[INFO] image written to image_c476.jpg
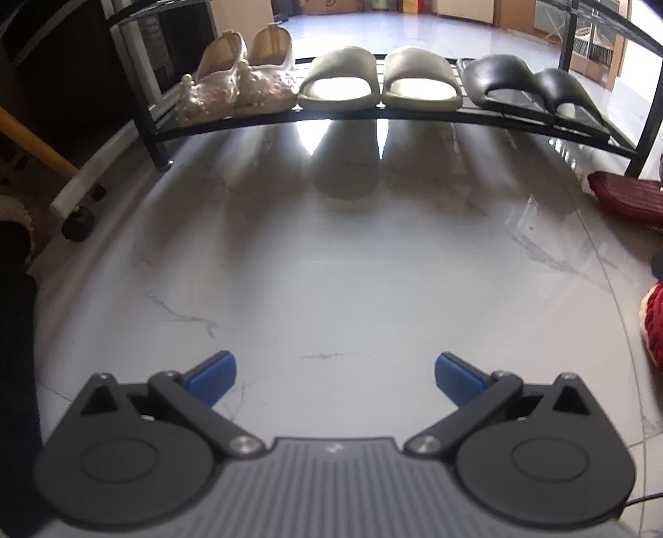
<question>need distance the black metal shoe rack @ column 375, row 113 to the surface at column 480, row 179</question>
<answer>5.7 inches</answer>
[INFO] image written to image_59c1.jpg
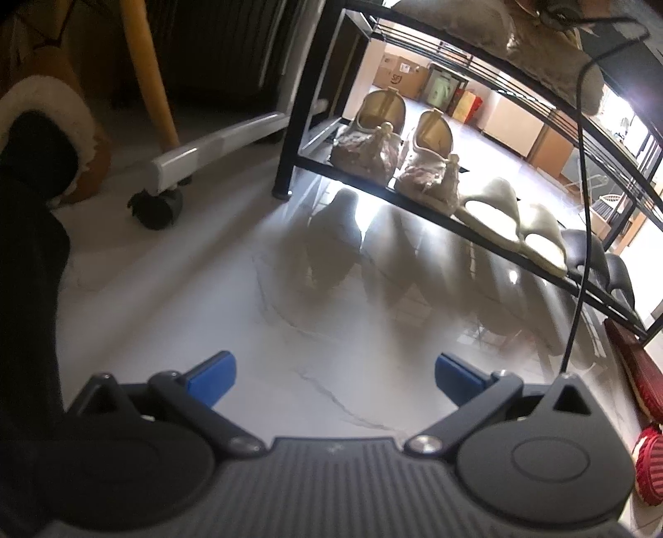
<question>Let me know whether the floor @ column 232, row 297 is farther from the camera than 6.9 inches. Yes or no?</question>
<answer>yes</answer>
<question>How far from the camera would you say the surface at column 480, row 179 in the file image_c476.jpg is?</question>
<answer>12.1 inches</answer>
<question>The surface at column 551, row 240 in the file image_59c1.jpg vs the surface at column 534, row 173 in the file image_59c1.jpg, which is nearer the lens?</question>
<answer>the surface at column 551, row 240 in the file image_59c1.jpg</answer>
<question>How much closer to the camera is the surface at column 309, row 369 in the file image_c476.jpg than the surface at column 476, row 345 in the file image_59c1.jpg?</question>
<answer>3.3 inches</answer>
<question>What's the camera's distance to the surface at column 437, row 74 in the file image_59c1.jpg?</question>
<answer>87.6 inches</answer>
